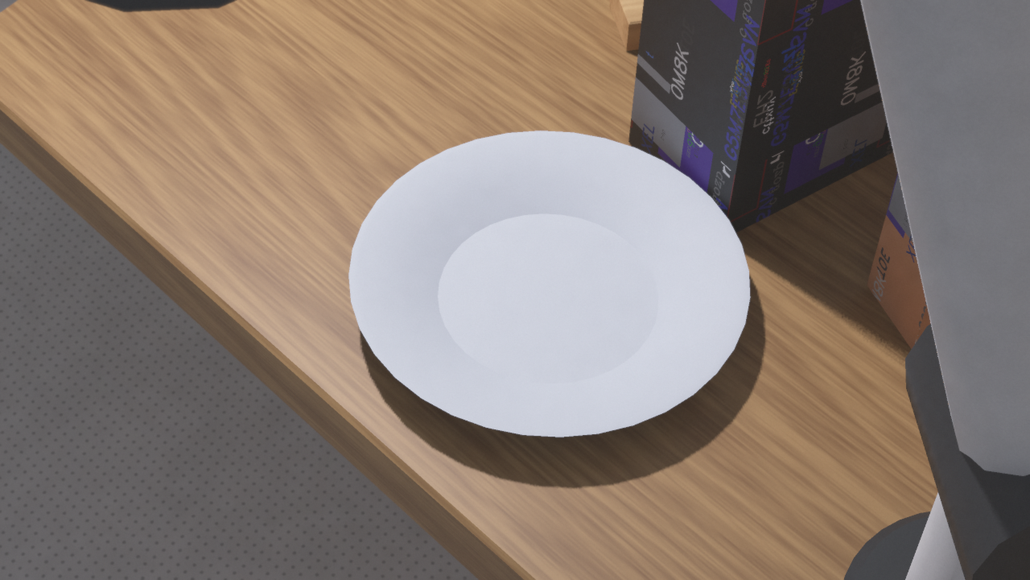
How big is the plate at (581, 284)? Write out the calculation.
Physical span ~ 14.7 cm
Edge pixels: (349, 272), (749, 294)
Span in the image = sqrt((749 - 349)**2 + (294 - 272)**2) = 401 px
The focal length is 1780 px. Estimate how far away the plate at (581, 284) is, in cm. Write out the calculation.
Distance = focal length * physical span / span in the image = 1780 * 14.7 / 401 = 65.3 cm
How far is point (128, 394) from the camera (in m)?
1.477
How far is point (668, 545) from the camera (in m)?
0.601
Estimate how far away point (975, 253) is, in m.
0.378
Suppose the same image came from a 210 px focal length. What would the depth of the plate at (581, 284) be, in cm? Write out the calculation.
Distance = focal length * physical span / span in the image = 210 * 14.7 / 401 = 7.7 cm
